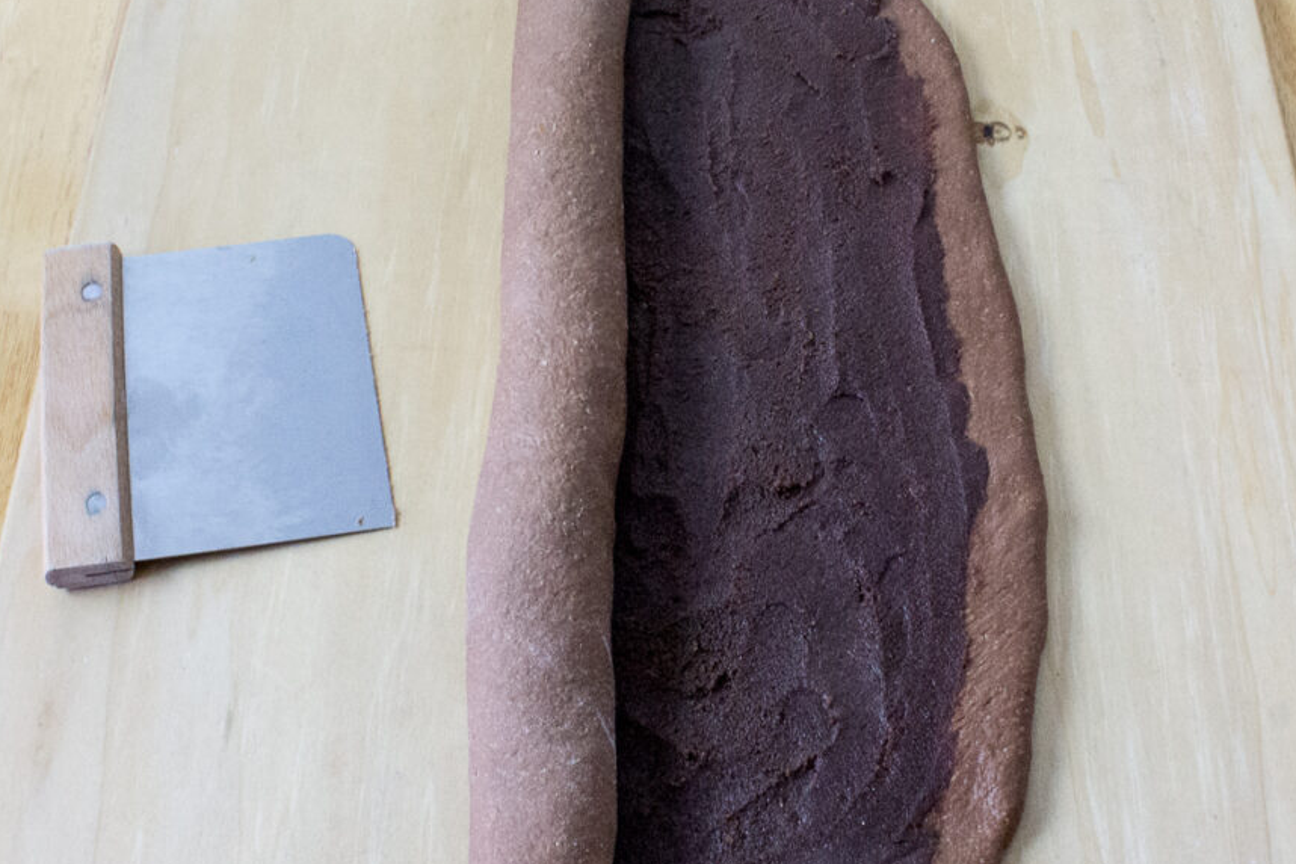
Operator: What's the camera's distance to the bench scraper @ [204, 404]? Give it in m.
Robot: 0.77 m
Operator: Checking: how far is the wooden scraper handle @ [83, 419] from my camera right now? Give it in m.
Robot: 0.76 m
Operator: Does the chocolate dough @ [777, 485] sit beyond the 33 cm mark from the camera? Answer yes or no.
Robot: yes
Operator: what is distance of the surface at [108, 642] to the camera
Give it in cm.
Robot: 74 cm
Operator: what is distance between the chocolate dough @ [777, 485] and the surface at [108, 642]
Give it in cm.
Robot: 24 cm
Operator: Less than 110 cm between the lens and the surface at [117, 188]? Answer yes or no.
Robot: yes
